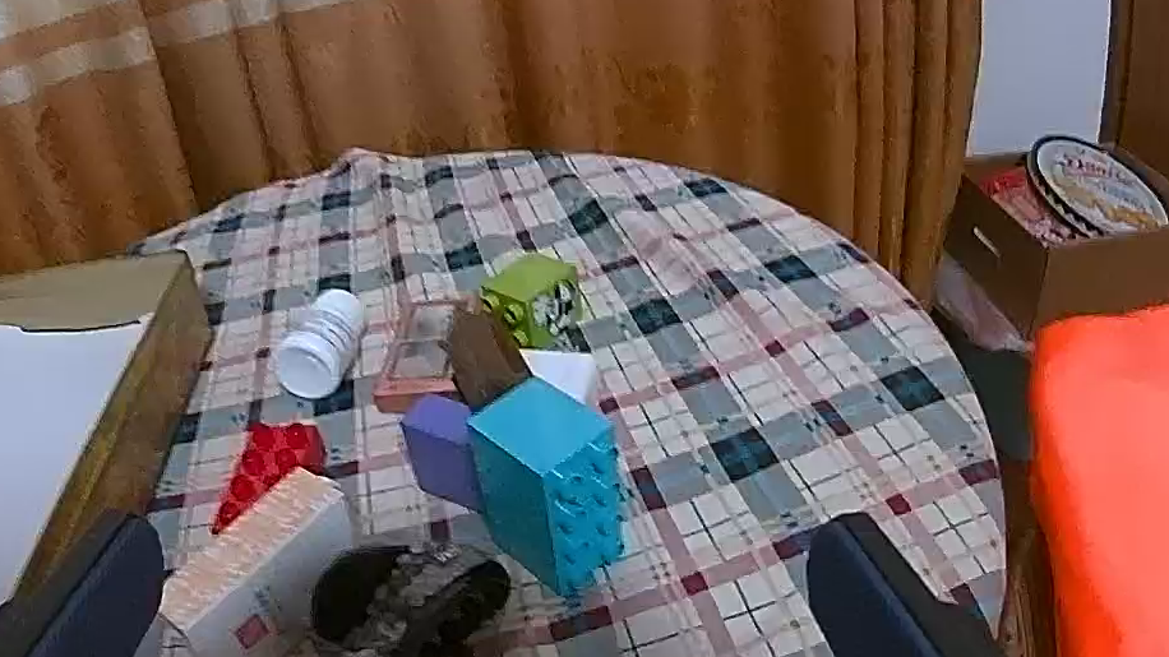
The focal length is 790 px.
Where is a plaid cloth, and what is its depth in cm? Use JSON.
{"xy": [726, 434], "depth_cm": 30.6}
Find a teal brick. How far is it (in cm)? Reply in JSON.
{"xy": [553, 475], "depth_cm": 23.0}
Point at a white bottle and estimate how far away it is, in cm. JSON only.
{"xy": [320, 347], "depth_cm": 36.4}
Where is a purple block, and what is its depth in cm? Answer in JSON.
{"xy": [439, 440], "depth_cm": 28.8}
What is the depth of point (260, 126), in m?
0.74
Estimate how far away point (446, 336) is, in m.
0.38
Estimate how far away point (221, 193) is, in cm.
77.5
